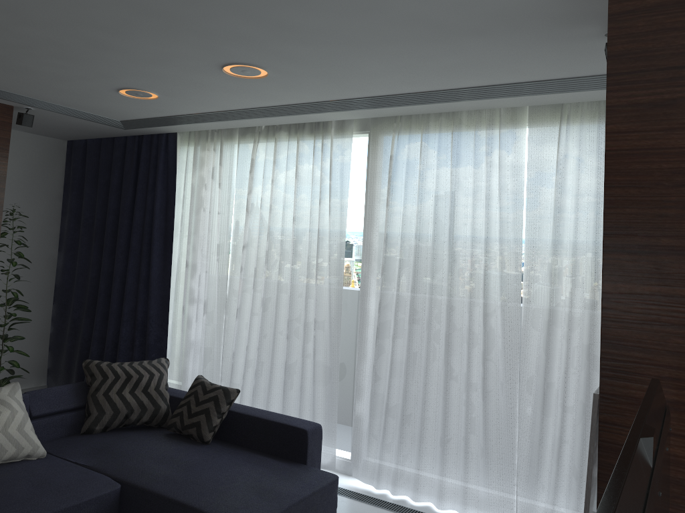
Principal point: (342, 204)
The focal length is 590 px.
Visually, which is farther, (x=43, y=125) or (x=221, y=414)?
(x=43, y=125)

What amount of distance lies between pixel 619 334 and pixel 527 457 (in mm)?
2055

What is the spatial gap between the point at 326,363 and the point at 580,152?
90.2 inches

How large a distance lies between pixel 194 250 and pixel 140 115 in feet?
4.04

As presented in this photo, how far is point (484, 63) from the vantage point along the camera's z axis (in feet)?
9.49

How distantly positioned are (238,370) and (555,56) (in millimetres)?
3369

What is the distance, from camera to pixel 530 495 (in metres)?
3.47

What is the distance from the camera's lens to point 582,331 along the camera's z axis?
3.44 meters

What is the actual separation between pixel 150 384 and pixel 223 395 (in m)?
0.57

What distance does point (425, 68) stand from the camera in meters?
3.03

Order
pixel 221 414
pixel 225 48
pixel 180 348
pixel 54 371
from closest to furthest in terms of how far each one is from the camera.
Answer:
pixel 225 48 < pixel 221 414 < pixel 180 348 < pixel 54 371

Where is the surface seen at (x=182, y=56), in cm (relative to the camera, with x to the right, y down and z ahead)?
(-83, -76, 306)

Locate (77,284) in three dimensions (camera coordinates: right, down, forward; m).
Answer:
(-2.56, 0.78, 5.71)

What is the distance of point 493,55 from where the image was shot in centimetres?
277

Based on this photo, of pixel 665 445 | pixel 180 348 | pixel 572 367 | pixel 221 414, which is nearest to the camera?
pixel 665 445

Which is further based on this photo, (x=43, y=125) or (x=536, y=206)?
(x=43, y=125)

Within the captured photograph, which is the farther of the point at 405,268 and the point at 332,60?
the point at 405,268

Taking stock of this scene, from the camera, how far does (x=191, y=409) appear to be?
3.88 meters

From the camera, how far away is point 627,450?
991 millimetres

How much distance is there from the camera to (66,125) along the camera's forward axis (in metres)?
5.17

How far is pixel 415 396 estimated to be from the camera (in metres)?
3.91

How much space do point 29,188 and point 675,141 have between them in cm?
562

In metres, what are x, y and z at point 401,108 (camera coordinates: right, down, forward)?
(0.39, -0.63, 3.89)
